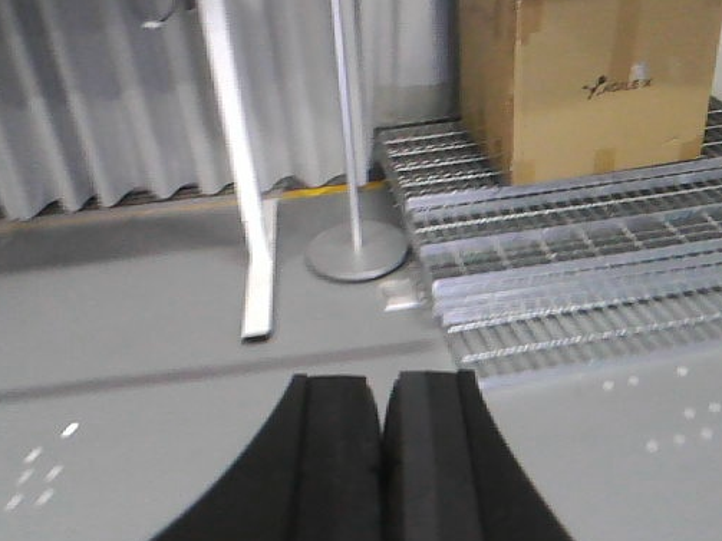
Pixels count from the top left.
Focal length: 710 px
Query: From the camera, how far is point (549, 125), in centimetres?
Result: About 162.8 centimetres.
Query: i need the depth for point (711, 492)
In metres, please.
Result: 1.185 metres, roughly.
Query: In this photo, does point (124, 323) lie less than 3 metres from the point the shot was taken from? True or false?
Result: true
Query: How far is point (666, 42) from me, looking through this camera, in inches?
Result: Looks like 61.6 inches.
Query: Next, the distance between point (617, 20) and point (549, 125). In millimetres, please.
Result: That's roughly 265 millimetres.
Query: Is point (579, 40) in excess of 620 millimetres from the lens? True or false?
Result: true
